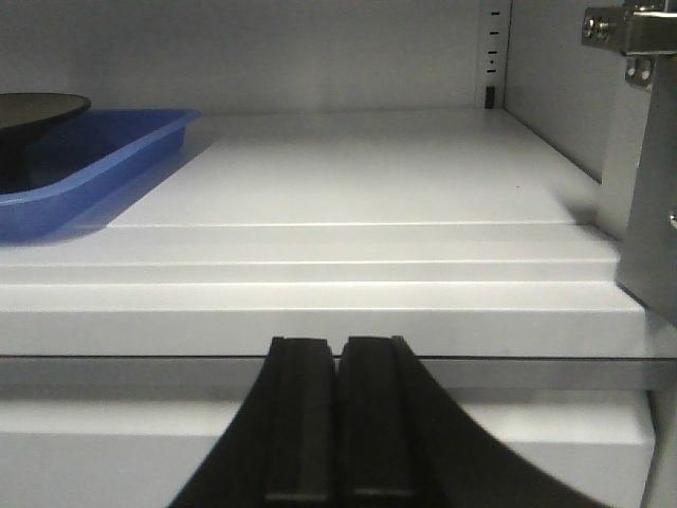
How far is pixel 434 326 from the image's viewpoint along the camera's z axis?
0.685 feet

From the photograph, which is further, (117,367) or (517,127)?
(517,127)

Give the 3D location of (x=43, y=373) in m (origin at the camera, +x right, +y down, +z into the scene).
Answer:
(-0.129, 0.060, 0.230)

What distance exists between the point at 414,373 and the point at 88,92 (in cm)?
65.4

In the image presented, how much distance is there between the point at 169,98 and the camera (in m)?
0.630

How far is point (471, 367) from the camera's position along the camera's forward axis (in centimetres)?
21.5

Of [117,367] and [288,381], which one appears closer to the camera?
[288,381]

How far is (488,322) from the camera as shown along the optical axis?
20.7 cm

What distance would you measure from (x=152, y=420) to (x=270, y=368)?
0.177 meters

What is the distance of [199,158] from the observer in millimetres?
430

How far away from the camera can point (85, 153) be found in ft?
1.499

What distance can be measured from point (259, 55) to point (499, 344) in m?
0.492

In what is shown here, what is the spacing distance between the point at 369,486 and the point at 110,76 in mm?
659

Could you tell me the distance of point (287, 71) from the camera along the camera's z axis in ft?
1.994

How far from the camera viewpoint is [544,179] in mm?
347

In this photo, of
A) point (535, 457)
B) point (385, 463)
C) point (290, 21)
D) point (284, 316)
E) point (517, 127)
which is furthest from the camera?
point (290, 21)

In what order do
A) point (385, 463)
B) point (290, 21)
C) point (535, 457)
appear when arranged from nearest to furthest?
point (385, 463), point (535, 457), point (290, 21)

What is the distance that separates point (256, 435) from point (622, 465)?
0.220 metres

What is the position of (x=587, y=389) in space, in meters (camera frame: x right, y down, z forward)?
(0.102, 0.063, 0.217)

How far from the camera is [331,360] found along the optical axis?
0.336ft

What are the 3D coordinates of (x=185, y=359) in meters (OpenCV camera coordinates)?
(-0.065, 0.052, 0.222)

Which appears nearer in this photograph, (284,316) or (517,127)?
(284,316)

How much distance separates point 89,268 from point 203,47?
1.404 ft
